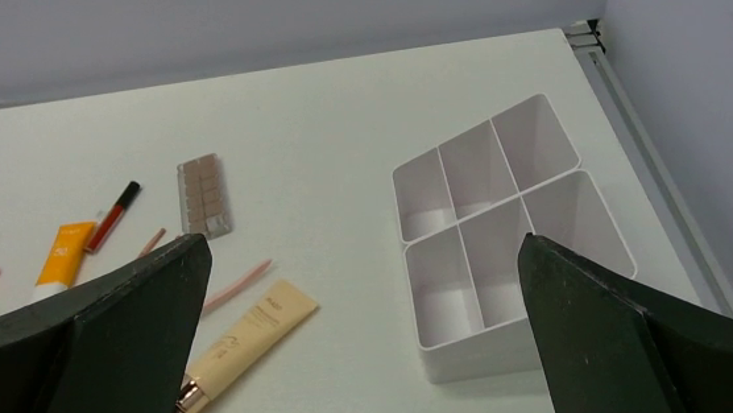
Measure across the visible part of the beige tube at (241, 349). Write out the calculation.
True size ≈ 3.5 cm
Edges: (227, 333), (253, 362)
Size in the image = √((253 − 227)² + (362 − 333)²) = 39 px
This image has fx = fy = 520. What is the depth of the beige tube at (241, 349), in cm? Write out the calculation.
Distance from the camera = focal length × true size / size in the image = 520 × 3.5 / 39 = 46.7 cm
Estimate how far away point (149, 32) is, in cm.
78.2
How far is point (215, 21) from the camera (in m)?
0.77
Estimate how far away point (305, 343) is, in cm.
46.9
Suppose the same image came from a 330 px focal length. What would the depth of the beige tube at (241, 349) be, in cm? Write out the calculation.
Distance from the camera = focal length × true size / size in the image = 330 × 3.5 / 39 = 29.6 cm
